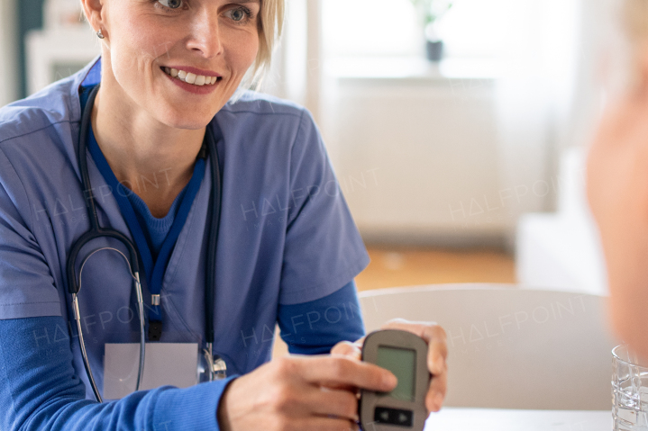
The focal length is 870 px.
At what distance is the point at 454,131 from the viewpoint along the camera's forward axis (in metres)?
4.31

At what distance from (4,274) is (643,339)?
29.0 inches

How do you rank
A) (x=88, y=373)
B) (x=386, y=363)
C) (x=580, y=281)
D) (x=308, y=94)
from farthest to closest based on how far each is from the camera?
1. (x=308, y=94)
2. (x=580, y=281)
3. (x=88, y=373)
4. (x=386, y=363)

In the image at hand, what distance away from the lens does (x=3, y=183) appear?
105cm

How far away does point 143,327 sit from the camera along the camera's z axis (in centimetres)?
114

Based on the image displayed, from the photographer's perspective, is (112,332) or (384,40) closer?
(112,332)

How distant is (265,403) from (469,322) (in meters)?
0.67

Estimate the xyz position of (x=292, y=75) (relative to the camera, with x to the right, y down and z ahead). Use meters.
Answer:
(-0.15, -0.68, 4.21)

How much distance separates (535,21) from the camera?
412 cm

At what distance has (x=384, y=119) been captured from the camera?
4.29 metres

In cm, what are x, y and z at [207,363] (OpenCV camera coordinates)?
(-16, 20, 117)

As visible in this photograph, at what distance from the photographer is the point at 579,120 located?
157 inches

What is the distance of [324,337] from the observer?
4.06ft

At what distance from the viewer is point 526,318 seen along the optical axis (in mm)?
1395

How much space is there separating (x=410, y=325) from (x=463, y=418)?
186 mm

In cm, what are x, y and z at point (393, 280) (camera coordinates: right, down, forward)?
(30, 28, 390)

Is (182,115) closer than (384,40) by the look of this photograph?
Yes

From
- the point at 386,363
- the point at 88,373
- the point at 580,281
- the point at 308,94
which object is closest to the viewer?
the point at 386,363

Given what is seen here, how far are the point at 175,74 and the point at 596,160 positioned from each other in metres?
0.74

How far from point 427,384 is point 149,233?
49 centimetres

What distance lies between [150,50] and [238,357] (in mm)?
456

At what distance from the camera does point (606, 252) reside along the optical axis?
0.52 metres

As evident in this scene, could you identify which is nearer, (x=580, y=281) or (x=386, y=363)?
(x=386, y=363)
